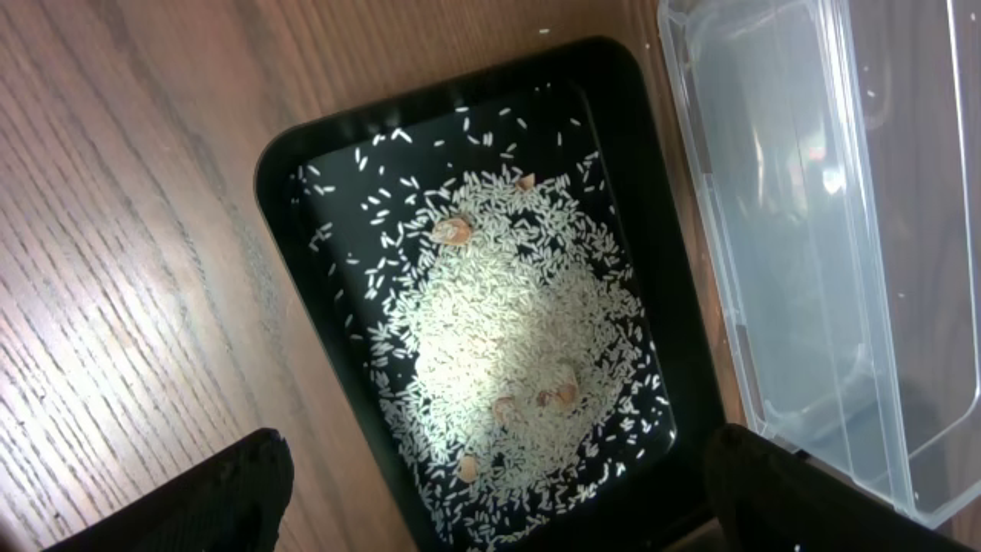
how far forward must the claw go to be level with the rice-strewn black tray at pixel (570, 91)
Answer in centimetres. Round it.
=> 22
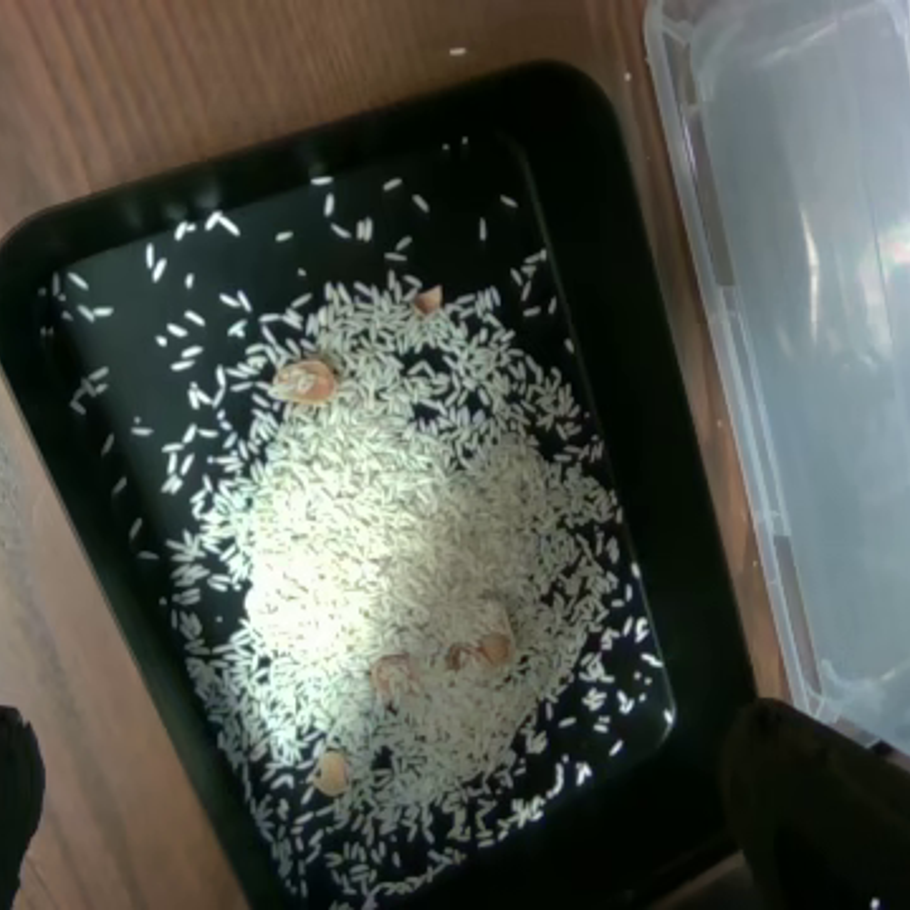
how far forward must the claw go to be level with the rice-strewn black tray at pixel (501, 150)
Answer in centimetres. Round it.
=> 22
